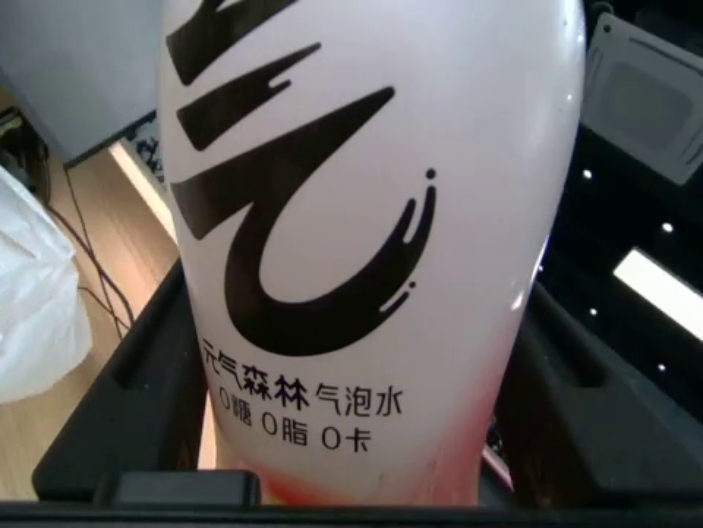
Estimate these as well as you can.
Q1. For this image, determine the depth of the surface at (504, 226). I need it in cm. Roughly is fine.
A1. 7 cm

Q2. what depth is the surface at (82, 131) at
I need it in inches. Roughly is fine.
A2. 25 in

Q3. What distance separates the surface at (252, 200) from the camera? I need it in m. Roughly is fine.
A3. 0.06 m

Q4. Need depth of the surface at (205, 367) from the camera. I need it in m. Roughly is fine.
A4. 0.09 m

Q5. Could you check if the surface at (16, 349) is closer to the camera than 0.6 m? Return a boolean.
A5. true

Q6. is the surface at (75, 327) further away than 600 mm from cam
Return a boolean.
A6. false

